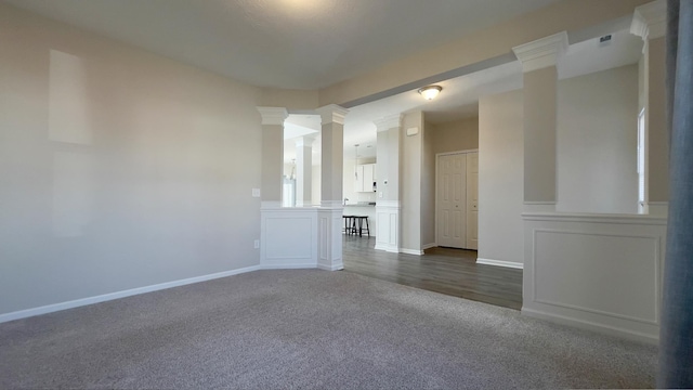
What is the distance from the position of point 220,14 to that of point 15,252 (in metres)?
2.77

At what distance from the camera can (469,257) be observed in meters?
5.13

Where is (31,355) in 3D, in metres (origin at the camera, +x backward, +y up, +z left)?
(-1.79, -1.06, 2.07)

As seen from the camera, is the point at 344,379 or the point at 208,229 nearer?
the point at 344,379

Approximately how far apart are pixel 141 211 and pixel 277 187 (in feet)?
5.76

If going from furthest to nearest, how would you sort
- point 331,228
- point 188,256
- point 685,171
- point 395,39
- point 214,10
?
point 331,228, point 188,256, point 395,39, point 214,10, point 685,171

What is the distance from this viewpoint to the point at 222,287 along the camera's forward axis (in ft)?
10.7

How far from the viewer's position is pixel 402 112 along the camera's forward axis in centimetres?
557

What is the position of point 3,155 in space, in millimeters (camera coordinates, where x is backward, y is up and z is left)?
(-2336, 338, 2933)

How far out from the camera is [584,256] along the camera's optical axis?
88.4 inches

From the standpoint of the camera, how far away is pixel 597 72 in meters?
3.74

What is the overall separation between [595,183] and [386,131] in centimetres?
360

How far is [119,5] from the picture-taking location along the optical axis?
241 centimetres

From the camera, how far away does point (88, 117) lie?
2.74m

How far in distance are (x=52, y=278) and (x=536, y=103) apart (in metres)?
4.76

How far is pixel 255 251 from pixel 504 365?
134 inches

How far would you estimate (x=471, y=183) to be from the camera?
232 inches

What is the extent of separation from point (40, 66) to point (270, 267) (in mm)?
3284

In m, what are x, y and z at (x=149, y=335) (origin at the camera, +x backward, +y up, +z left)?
(-2.07, -1.06, 1.49)

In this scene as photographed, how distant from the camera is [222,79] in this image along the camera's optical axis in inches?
150

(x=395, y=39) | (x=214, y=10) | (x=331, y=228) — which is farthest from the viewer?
(x=331, y=228)

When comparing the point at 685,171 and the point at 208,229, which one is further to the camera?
the point at 208,229

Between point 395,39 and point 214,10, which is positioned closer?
point 214,10
